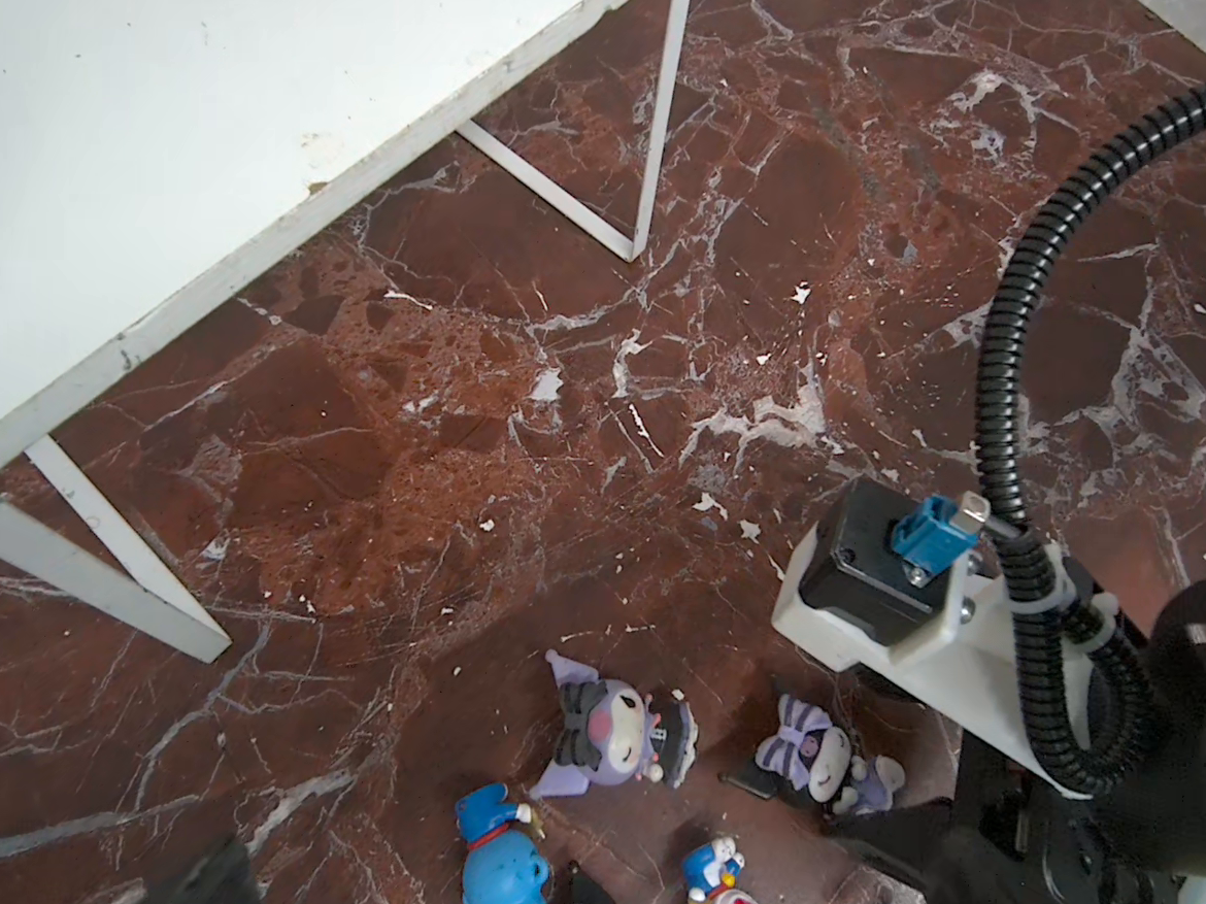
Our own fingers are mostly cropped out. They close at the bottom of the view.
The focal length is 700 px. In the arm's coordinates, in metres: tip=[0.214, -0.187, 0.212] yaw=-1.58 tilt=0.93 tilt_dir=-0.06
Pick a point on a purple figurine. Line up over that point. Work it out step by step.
Purple figurine: at (628, 733)
Where the gripper would land: (551, 862)
Gap right in the image ≈ 0.029 m
Gap up in the image ≈ 0.041 m
Image right, in the arm's axes = (cos(yaw), sin(yaw)) = (cos(-1.58), sin(-1.58)) = (-0.009, -1.000)
Image up, in the arm's axes = (-sin(yaw), cos(yaw)) = (1.000, -0.009)
Move = gap right × image right + gap up × image up = 0.029 × (-0.009, -1.000) + 0.041 × (1.000, -0.009) = (0.041, -0.029) m
Target = tip + move = (0.214, -0.187) + (0.041, -0.029) = (0.255, -0.216) m
Distance to move = √(0.041² + (-0.029)²) = 0.050 m
Lined up before moving (within 0.02 m)? 0.050 ≥ 0.02, so no
